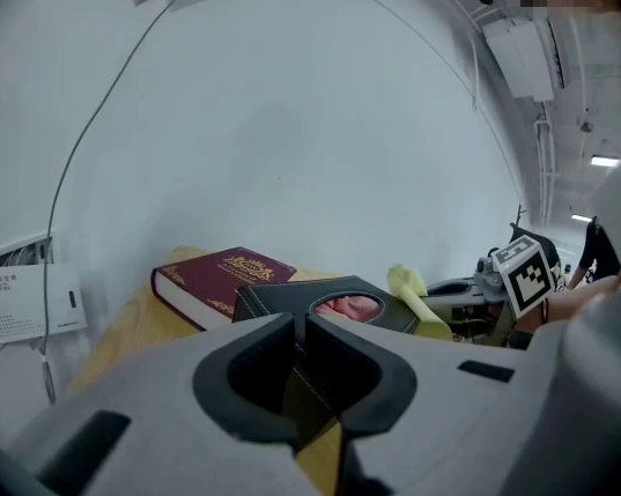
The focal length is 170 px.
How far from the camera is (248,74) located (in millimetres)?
362

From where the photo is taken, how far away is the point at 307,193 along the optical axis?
54.4 centimetres

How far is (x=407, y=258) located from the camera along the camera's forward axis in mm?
817

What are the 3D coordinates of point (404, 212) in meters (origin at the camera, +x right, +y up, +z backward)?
(0.422, 0.154, -0.725)

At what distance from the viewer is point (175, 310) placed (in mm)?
194

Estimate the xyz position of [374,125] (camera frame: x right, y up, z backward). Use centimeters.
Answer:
(25.2, 46.6, -55.9)

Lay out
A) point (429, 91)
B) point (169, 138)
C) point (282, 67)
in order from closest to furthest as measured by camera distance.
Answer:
point (169, 138), point (282, 67), point (429, 91)

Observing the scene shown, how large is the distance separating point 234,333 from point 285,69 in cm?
69.2

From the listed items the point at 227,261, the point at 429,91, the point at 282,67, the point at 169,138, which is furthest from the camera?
the point at 429,91

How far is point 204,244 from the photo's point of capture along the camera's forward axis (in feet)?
1.531

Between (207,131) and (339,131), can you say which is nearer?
(207,131)

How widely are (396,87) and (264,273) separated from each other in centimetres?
90.7

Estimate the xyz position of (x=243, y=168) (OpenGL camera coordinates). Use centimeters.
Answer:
(-19.4, 22.9, -45.1)

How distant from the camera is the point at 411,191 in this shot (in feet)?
2.332

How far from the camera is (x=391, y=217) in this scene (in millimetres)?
704

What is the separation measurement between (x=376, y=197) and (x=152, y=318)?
28.51 inches

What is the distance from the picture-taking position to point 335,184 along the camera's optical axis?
1.876 ft

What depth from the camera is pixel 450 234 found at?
92.8 cm

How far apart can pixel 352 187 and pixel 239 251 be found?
44.4 centimetres

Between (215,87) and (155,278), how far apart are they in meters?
0.535

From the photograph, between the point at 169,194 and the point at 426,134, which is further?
the point at 426,134

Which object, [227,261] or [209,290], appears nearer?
[209,290]

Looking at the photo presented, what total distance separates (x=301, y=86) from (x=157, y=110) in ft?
1.475
